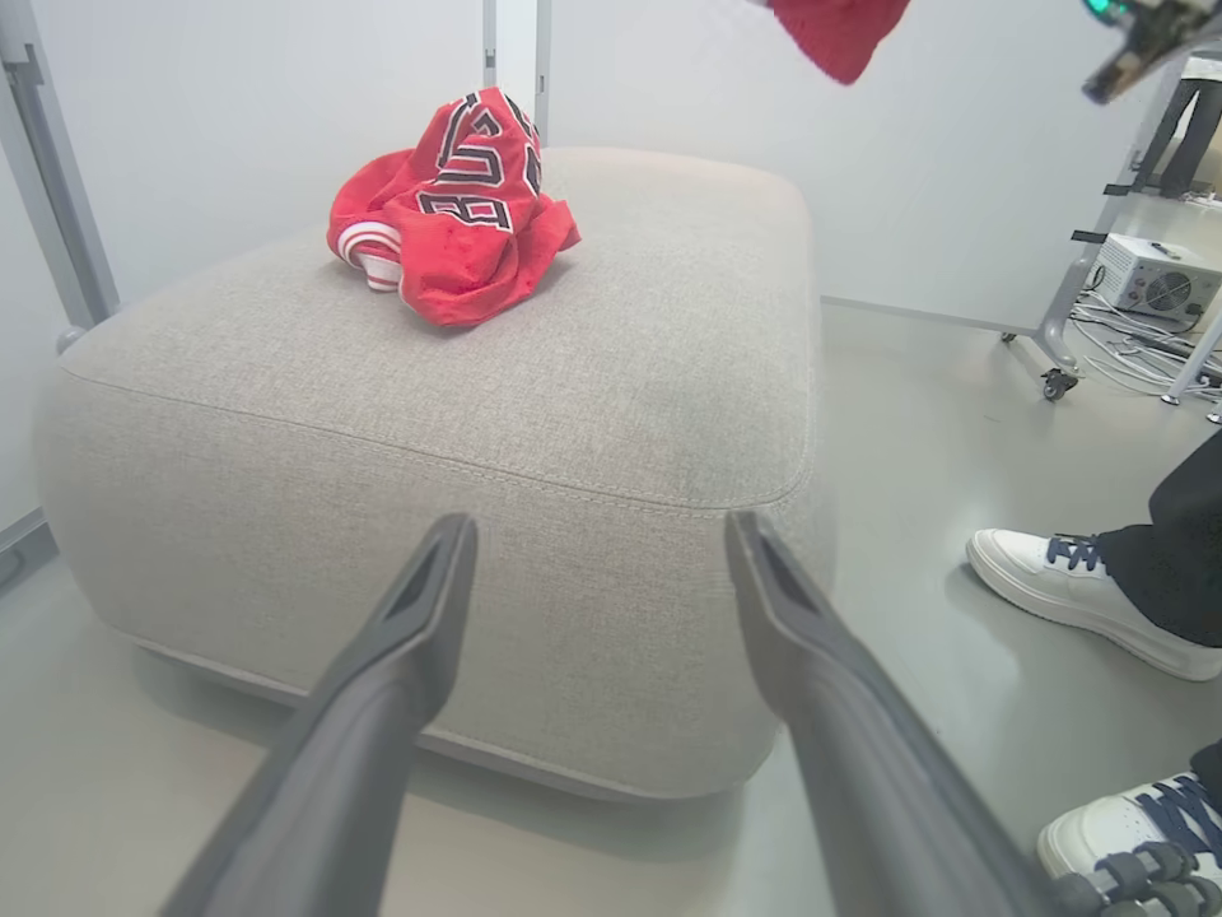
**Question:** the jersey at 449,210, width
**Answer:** about 5.4 in

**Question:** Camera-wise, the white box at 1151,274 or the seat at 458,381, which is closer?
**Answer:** the seat

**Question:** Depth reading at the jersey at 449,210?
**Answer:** about 15.2 in

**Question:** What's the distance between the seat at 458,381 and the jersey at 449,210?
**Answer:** about 4.7 in

